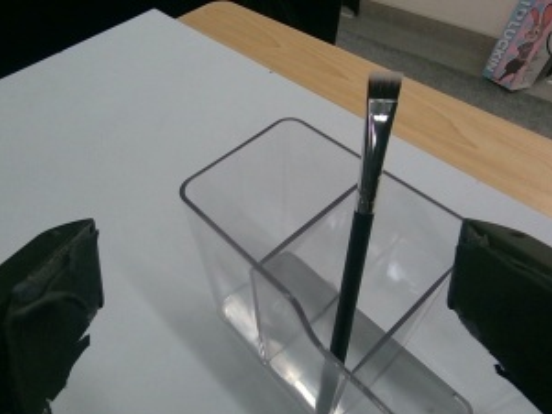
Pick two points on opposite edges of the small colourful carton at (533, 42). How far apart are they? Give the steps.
Actual size ≈ 15.1 cm
Opposite edges: (505, 29), (550, 51)
Size in the image = √((550 − 505)² + (51 − 29)²) = 50 px
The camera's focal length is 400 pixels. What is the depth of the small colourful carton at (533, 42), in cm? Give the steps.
Depth = focal length × actual size ÷ size in the image = 400 × 15.1 ÷ 50 = 120.8 cm
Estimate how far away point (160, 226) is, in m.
0.268
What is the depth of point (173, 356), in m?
0.212
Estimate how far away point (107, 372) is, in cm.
21.0
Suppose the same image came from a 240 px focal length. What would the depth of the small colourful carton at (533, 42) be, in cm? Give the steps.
Depth = focal length × actual size ÷ size in the image = 240 × 15.1 ÷ 50 = 72.5 cm
